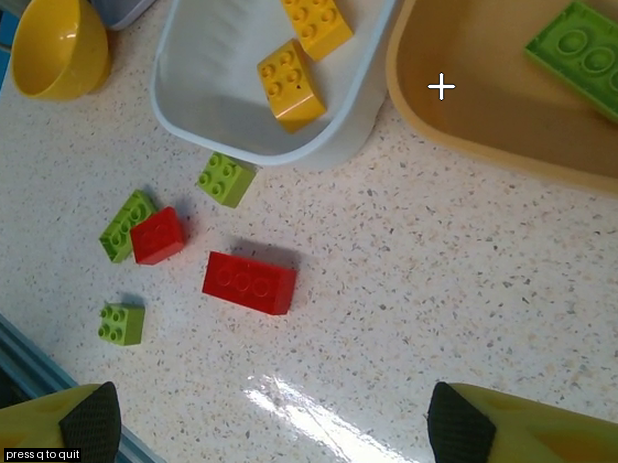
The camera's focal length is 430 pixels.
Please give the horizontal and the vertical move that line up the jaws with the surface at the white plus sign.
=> Lining the jaws up with the surface at the white plus sign requires a translation of 10.3 cm right and 4.3 cm up.
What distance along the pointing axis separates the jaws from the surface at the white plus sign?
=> Only counting the approach direction, the surface at the white plus sign is forward of the fingertip plane by 20.6 cm.
